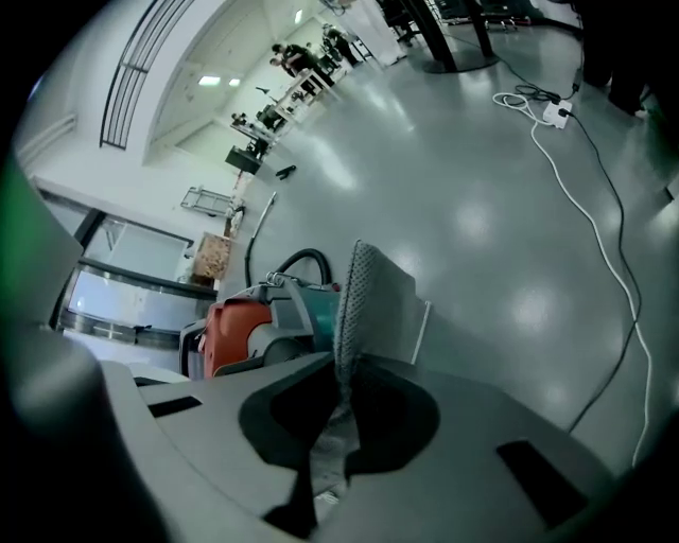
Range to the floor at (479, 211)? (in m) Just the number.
0.370
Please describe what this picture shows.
A wide-angle view from a gripper shows a large indoor room with a shiny grey floor, cables on the right, red and teal equipment on the left, and people near tables in the background.
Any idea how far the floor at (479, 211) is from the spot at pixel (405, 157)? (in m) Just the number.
0.392
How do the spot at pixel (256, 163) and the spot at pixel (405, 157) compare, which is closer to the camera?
spot at pixel (405, 157)
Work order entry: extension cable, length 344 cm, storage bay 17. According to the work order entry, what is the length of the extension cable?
344 cm
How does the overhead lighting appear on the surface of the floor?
As soft, bright reflections
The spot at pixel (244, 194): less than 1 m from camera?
no
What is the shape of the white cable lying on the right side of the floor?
Long, thin and curved
